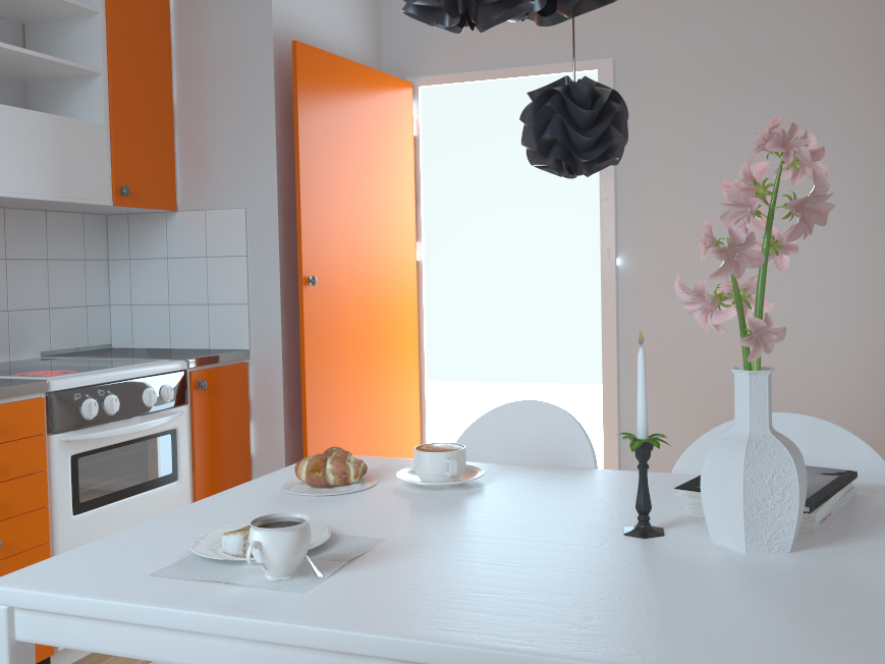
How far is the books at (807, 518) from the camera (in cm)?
143.4
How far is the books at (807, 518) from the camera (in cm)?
143.0
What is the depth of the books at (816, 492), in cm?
143.5
